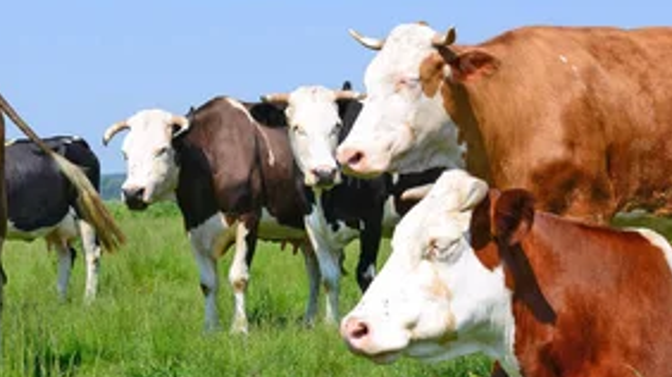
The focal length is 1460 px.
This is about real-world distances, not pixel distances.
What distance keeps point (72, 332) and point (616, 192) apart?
4.21 metres

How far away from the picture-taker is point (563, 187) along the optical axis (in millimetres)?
7521

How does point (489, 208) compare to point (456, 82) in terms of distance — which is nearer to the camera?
point (489, 208)

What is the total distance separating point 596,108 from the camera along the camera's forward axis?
304 inches

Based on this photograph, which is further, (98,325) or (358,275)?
(358,275)

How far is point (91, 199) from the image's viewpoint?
456 inches

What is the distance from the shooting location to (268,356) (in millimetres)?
9381

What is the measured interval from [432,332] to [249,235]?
7.79 m

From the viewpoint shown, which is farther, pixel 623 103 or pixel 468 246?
pixel 623 103

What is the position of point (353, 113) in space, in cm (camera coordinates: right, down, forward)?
(16, -70, 1369)

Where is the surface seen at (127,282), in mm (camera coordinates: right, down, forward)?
(-2297, 1041, 16050)

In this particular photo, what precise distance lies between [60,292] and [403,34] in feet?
31.0

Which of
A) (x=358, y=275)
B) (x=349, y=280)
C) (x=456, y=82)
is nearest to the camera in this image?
(x=456, y=82)

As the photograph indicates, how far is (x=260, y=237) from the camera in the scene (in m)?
14.1

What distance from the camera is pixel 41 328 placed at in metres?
8.61

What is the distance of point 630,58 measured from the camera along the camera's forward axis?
815 cm

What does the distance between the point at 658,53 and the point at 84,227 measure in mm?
10046

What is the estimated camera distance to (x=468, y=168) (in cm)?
771

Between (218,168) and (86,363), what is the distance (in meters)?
4.37

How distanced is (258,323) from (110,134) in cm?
315

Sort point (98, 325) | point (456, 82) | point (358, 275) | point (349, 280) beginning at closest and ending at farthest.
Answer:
point (456, 82), point (98, 325), point (358, 275), point (349, 280)

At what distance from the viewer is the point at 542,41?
7.93 metres

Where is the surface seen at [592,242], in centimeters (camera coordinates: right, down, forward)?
(103, 22, 603)
